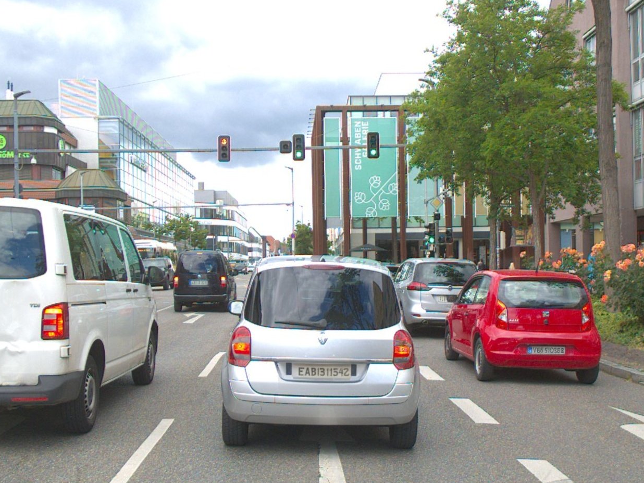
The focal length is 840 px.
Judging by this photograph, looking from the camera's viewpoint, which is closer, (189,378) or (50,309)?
(50,309)

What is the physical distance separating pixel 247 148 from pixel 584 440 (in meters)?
28.3

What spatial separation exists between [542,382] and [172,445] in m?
5.96

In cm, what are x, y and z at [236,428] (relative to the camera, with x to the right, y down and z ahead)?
(-69, 145, 681)

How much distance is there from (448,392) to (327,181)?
55189mm

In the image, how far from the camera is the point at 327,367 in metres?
6.70

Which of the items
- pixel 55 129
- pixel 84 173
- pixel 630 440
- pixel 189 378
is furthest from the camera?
pixel 55 129

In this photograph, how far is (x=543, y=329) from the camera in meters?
11.0

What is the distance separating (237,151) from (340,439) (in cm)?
2861

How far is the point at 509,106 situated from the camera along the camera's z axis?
24.9 meters

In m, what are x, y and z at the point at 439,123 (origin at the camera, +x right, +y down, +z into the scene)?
(3.42, -3.26, 24.56)

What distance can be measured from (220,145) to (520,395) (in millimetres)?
26093

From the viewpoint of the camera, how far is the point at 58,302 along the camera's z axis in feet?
21.6

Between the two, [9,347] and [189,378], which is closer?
[9,347]

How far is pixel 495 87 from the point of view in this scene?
22526 mm

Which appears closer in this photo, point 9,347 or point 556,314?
point 9,347

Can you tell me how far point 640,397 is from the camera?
1008 cm

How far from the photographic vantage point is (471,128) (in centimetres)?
2397

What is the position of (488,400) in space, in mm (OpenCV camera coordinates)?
(1918, 1743, 9630)

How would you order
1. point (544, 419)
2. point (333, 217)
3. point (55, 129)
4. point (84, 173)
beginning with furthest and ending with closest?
point (55, 129) → point (84, 173) → point (333, 217) → point (544, 419)

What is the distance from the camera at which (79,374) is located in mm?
6890

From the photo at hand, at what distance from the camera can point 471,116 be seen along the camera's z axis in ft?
76.8

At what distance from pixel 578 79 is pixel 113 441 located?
20.7m
